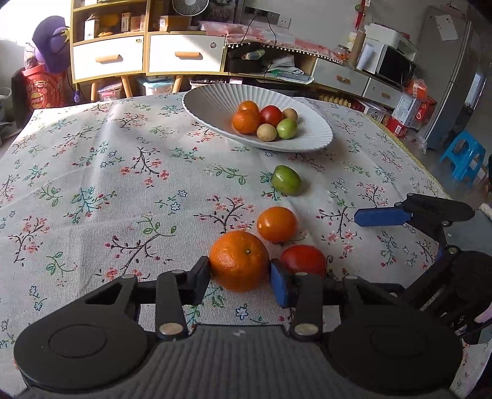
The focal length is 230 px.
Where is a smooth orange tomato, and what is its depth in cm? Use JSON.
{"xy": [276, 224], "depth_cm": 18.4}
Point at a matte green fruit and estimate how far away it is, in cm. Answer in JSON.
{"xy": [285, 179], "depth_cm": 22.7}
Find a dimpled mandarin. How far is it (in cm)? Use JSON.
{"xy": [239, 261], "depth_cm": 14.0}
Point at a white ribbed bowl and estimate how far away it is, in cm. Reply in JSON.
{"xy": [216, 98], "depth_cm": 32.2}
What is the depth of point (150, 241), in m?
0.175
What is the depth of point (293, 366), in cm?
4.4
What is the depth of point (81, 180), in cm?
20.3
